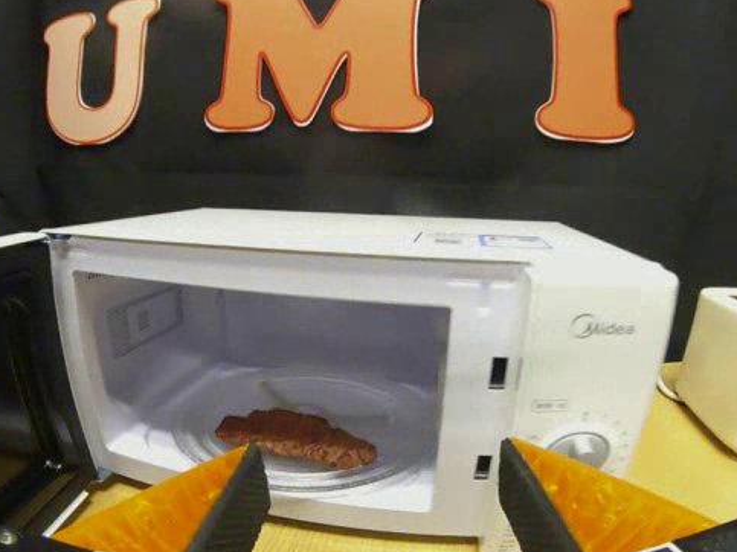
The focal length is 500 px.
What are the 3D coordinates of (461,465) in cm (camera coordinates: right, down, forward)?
(5.6, 13.4, 27.5)

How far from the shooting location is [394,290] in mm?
250

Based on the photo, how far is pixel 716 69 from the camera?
0.533 metres

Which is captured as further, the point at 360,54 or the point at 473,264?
the point at 360,54

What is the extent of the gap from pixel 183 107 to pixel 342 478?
0.618m

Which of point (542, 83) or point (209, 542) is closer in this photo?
point (209, 542)

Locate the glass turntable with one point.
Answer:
(377, 418)

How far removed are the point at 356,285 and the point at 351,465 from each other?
0.612 ft

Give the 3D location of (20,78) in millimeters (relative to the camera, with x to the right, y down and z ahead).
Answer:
(-623, -377, 621)

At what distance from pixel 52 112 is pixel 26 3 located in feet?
0.865

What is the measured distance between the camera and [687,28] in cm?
52.5

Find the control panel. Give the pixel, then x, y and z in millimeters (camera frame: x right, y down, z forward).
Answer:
(601,345), at (113, 40, 214)

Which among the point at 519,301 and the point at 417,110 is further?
the point at 417,110

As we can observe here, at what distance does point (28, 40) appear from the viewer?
616 millimetres

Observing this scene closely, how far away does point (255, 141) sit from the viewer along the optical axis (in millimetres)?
655

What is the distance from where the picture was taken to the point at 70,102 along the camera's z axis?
667mm

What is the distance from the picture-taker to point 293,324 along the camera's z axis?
1.682 ft

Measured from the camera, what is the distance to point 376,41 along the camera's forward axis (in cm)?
59.9

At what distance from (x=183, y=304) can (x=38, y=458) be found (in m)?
0.238
